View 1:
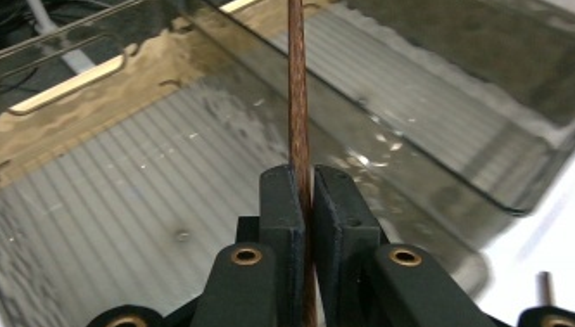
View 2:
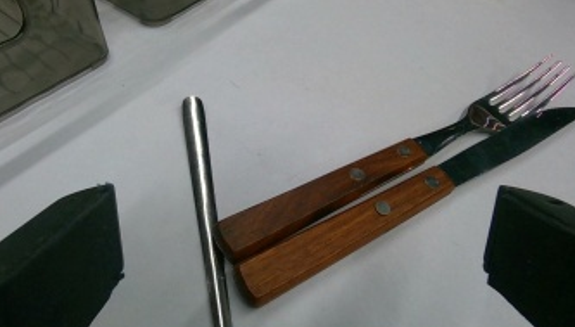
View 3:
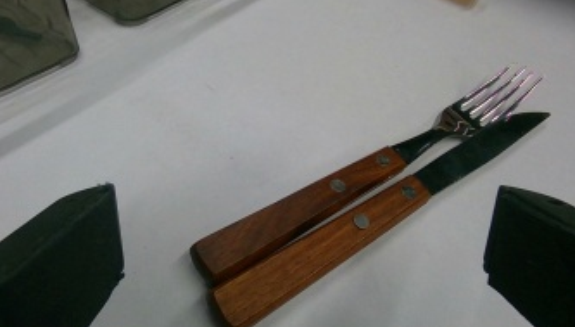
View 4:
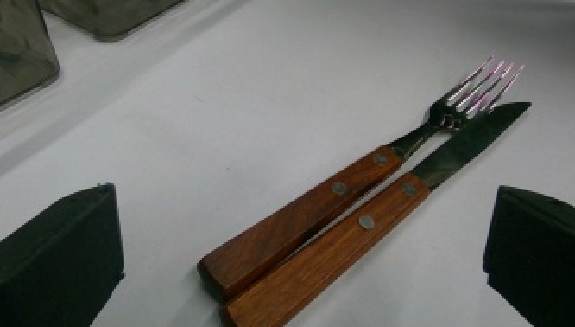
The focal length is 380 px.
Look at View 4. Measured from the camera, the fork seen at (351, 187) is 15 cm away.
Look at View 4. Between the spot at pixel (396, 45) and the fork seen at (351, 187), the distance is 14 cm.
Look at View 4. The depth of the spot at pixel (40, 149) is 15 cm.
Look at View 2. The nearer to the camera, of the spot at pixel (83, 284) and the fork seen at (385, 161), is the spot at pixel (83, 284).
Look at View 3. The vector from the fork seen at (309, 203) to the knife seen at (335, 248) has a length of 2 cm.
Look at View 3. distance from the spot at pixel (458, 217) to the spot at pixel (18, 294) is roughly 16 cm
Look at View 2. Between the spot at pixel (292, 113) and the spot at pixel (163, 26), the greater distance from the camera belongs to the spot at pixel (163, 26).
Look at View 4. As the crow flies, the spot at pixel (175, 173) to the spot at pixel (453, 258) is 12 cm.
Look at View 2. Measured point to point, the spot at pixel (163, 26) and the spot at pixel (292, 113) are 10 cm apart.
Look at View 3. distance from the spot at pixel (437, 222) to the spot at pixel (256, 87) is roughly 11 cm
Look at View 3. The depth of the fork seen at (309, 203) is 14 cm.
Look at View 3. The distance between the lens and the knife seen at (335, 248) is 13 cm.
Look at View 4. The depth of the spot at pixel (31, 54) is 16 cm.
